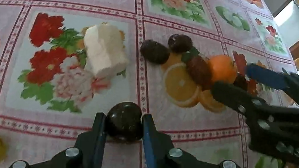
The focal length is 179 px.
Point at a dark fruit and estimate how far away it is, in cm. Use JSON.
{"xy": [124, 121], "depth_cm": 11.1}
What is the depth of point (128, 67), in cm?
15.3
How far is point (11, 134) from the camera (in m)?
0.10
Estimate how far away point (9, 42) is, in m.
0.13
